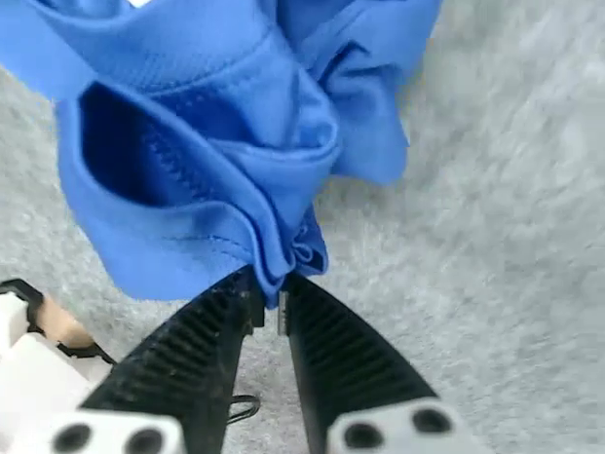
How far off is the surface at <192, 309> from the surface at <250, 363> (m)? It's about 0.131 m.
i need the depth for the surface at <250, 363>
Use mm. Depth: 233 mm.
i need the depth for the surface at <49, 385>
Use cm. The surface at <49, 385> sits about 21.7 cm away.
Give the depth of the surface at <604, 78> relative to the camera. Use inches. The camera is 5.7 in from the surface at <604, 78>.
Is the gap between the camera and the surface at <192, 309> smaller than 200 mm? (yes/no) yes
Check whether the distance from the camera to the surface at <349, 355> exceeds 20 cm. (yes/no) no
